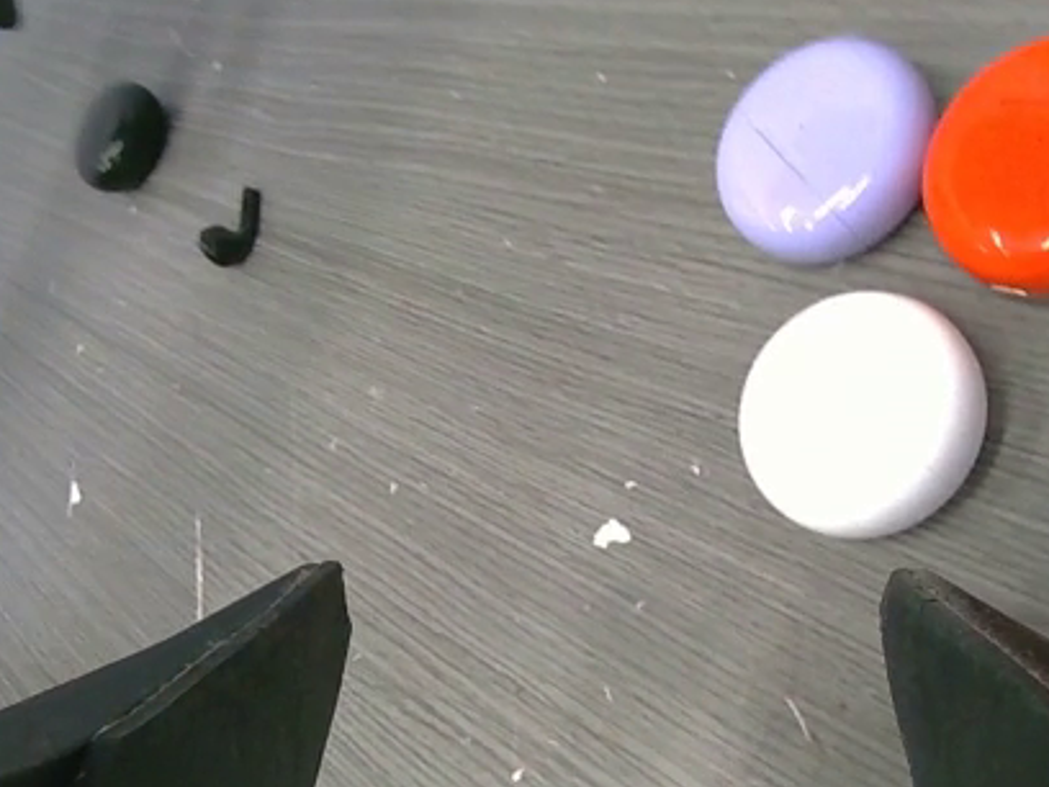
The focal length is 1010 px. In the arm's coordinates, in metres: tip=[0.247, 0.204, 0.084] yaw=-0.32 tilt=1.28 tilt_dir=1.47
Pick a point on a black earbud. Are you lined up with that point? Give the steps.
Black earbud: pixel (224, 245)
Where the gripper would land, going straight down: (820, 653)
Gap right in the image ≈ -0.217 m
Gap up in the image ≈ 0.164 m
Image right, in the arm's axes = (cos(yaw), sin(yaw)) = (cos(-0.32), sin(-0.32)) = (0.949, -0.315)
Image up, in the arm's axes = (-sin(yaw), cos(yaw)) = (0.315, 0.949)
Move = gap right × image right + gap up × image up = -0.217 × (0.949, -0.315) + 0.164 × (0.315, 0.949) = (-0.154, 0.224) m
Target = tip + move = (0.247, 0.204) + (-0.154, 0.224) = (0.093, 0.428) m
Distance to move = √((-0.154)² + 0.224²) = 0.272 m
Lined up (within 0.02 m)? 0.272 ≥ 0.02, so no
